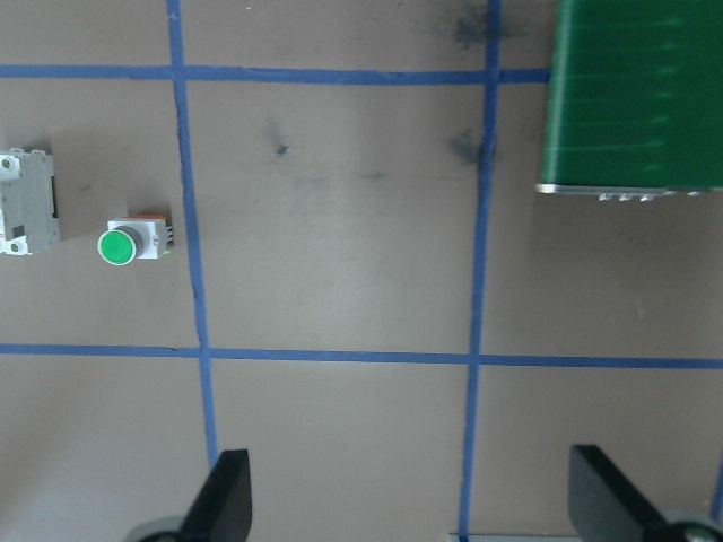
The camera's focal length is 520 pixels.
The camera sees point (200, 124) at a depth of 41.8 cm.
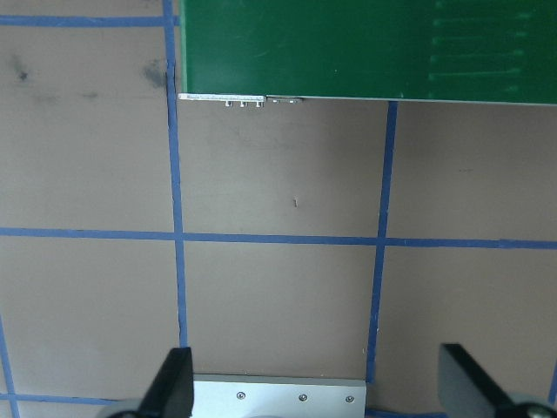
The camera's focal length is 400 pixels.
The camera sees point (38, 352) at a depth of 52.7 cm.
